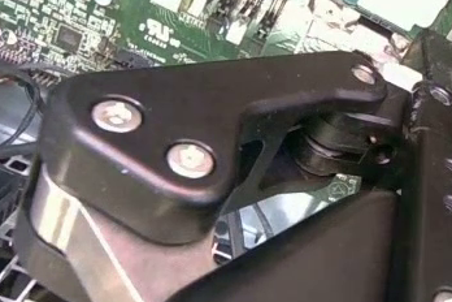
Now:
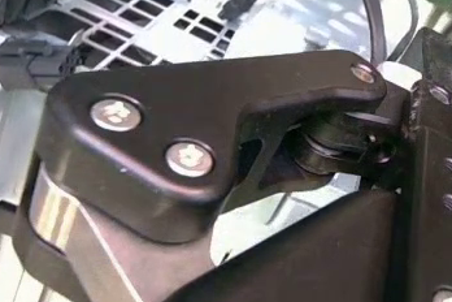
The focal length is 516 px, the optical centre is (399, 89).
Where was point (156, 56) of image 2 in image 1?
hidden
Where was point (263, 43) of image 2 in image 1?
hidden
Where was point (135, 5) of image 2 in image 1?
hidden
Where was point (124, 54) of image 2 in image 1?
hidden
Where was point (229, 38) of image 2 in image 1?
hidden
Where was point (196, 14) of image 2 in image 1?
hidden
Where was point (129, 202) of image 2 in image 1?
on the gripper
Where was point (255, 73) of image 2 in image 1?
on the gripper
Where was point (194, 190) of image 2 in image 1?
on the gripper
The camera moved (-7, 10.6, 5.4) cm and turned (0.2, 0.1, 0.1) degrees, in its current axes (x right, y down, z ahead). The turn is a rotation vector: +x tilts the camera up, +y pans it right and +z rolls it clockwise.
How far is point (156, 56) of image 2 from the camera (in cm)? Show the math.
Same point in image 1: hidden, so can't triangulate
Depth by eye: about 21.0 cm
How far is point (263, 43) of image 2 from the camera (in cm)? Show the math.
Same point in image 1: hidden, so can't triangulate
Depth by eye: about 17.1 cm
